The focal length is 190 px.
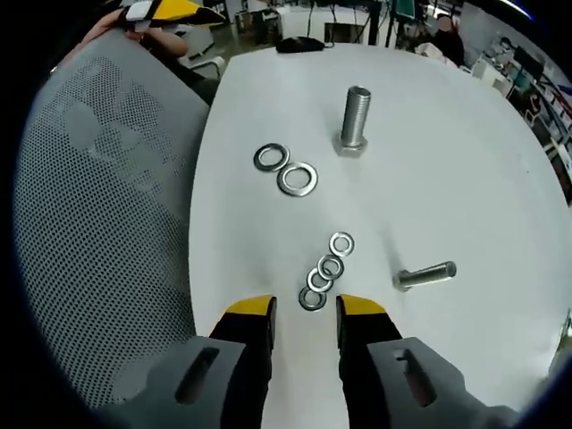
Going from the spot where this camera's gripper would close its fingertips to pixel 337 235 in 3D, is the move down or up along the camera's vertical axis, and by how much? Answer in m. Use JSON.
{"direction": "up", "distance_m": 0.039}

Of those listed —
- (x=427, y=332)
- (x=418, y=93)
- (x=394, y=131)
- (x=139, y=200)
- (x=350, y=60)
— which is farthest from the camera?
(x=350, y=60)

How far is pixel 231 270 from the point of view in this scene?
0.458 feet

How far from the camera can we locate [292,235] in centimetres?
14.8

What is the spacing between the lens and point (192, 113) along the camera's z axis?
213 mm

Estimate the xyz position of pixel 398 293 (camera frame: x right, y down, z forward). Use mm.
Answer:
(78, 61, 122)

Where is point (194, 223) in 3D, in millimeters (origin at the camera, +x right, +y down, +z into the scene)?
(-96, 9, 159)

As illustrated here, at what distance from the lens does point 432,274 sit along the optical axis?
8.1 centimetres

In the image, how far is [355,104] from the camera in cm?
12.5

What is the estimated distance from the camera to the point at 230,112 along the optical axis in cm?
22.5

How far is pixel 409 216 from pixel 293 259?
0.107 metres

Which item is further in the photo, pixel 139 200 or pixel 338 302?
pixel 139 200

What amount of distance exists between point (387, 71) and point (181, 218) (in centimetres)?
43.6

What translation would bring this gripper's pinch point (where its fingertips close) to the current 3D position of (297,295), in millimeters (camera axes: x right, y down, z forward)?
(-11, 4, 2)

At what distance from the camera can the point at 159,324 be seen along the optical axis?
0.356 ft

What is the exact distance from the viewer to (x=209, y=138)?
0.672ft

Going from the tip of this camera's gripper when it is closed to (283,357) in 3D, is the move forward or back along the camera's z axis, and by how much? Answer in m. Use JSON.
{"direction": "back", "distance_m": 0.018}

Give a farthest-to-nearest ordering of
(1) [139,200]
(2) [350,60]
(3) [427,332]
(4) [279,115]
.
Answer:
(2) [350,60] → (4) [279,115] → (1) [139,200] → (3) [427,332]

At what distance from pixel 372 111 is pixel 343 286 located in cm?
21.2

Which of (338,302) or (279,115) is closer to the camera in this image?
(338,302)

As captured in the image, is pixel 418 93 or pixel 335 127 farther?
pixel 418 93

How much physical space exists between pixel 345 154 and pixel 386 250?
0.098 m

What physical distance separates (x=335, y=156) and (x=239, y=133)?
4.52 inches

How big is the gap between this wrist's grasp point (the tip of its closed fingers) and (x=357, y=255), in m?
0.044

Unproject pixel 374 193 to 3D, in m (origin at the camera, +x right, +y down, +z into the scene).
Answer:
(0.069, -0.018, 0.158)

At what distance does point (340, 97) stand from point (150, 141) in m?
0.245

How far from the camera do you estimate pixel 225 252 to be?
0.146 metres
